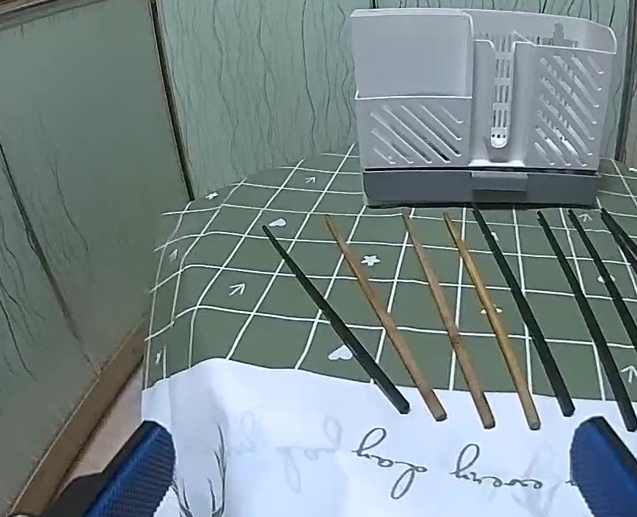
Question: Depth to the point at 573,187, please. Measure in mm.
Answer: ~420mm

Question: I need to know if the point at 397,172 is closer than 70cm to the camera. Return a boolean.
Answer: true

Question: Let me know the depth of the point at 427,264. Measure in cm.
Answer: ~37.3cm

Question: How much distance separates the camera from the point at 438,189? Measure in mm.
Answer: ~443mm

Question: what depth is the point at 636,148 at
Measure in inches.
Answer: ~28.4in

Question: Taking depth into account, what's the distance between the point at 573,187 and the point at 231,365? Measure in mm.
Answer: ~354mm

